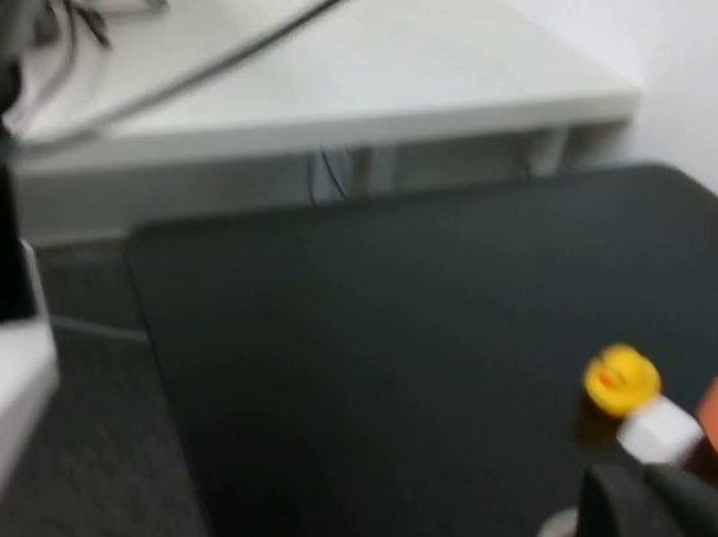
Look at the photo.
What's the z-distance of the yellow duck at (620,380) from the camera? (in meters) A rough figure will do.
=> 0.48 m
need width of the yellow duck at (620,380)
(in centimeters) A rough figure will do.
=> 4 cm
